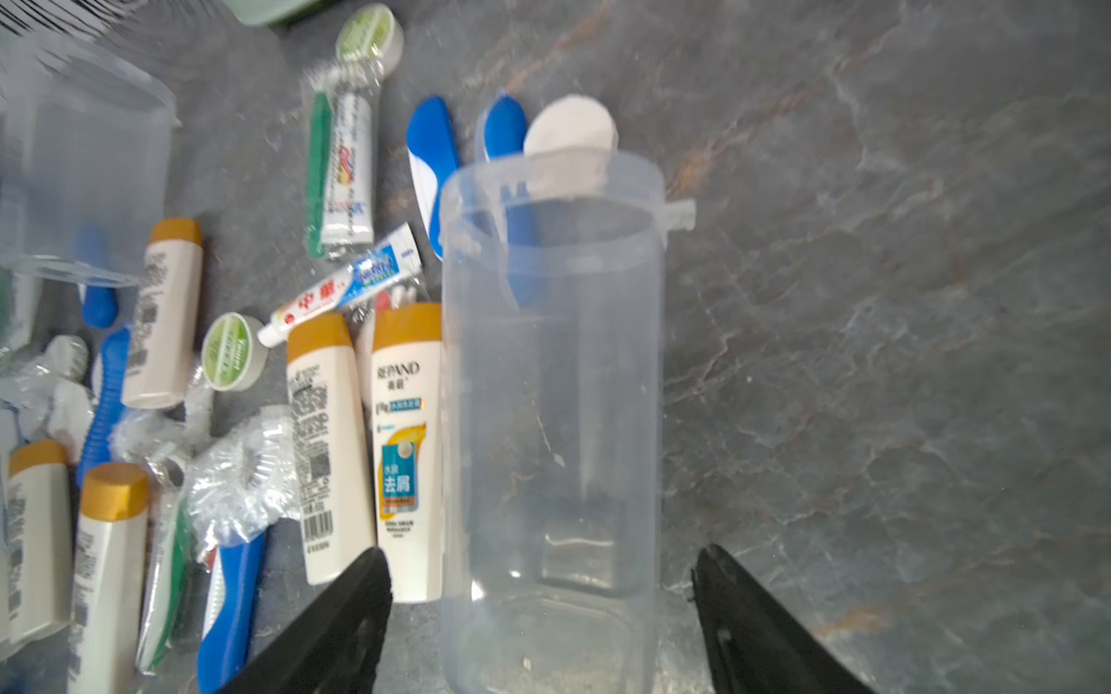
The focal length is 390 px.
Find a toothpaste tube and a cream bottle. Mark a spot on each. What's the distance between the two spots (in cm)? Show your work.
Toothpaste tube: pixel (387, 266), depth: about 21.6 cm
Cream bottle: pixel (407, 328), depth: about 18.3 cm
Offset in the image plane: about 4.0 cm
Depth offset = 21.6 - 18.3 = 3.3 cm
Total distance = sqrt(offset in the image plane^2 + depth offset^2) = sqrt(4.0^2 + 3.3^2) = 5.2 cm
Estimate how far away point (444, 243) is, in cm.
18.9
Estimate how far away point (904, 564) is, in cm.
12.7
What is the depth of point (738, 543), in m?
0.143
